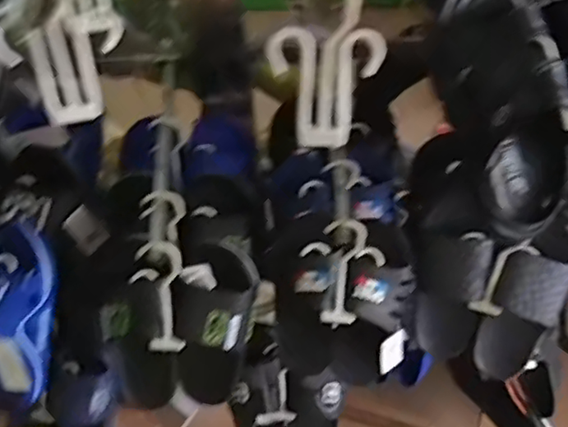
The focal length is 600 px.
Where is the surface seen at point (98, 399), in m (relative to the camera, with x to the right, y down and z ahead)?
(-0.319, 0.319, 1.057)

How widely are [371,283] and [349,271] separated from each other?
0.117 ft

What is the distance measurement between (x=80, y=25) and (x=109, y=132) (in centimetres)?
82.7

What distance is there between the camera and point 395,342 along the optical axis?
2.731 feet

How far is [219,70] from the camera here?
3.239ft

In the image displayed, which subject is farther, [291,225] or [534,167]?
[291,225]

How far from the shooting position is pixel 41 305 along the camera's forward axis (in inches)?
31.82

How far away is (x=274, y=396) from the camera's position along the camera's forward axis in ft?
3.48

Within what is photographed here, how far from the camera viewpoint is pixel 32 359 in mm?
823

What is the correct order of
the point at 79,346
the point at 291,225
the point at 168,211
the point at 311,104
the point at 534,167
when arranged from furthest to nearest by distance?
the point at 79,346, the point at 291,225, the point at 168,211, the point at 534,167, the point at 311,104

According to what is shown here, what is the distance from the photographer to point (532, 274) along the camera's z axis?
2.572ft

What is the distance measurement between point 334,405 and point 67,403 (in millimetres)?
473

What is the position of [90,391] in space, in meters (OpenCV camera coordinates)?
(-0.348, 0.320, 1.109)

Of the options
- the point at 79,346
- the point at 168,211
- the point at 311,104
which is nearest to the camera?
the point at 311,104

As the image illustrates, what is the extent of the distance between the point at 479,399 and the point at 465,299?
17.75 inches

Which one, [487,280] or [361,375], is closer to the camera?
[487,280]

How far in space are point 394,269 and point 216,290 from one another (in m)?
0.24

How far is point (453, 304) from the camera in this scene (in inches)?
32.08

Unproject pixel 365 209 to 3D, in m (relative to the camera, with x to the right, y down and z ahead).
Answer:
(0.115, -0.006, 0.840)

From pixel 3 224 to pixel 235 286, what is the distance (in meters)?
0.35

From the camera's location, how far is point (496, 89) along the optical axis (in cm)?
56.8

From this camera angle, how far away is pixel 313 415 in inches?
41.57

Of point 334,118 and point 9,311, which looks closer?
point 334,118
